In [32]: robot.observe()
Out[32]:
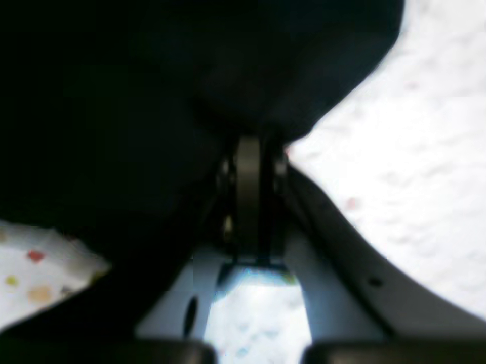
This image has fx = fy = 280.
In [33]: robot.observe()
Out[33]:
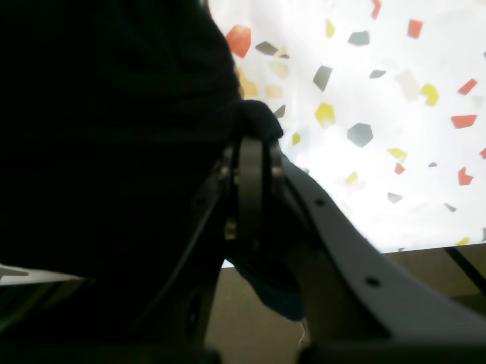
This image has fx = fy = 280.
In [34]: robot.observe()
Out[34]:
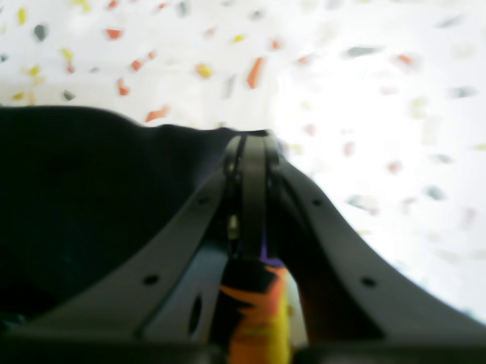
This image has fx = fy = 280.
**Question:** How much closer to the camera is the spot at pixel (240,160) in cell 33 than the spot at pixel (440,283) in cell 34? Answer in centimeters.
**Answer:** 5.4

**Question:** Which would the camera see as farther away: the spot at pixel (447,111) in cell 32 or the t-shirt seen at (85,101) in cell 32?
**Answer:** spot at pixel (447,111) in cell 32

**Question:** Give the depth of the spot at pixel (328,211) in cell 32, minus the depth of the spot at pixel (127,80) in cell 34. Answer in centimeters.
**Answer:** -11.2

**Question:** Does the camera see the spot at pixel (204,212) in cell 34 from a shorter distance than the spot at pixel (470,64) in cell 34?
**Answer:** Yes

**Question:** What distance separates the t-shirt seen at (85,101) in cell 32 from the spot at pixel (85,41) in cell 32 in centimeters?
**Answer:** 3.4

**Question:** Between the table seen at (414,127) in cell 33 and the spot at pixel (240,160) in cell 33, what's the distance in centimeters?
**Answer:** 11.4

